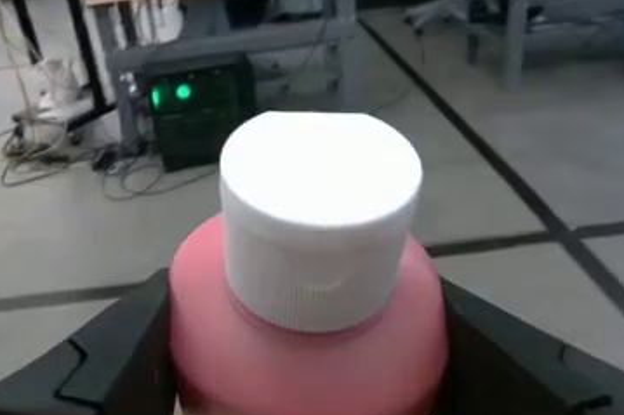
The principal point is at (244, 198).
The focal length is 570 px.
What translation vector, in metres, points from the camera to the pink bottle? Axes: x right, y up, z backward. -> (0.010, -0.021, -0.082)
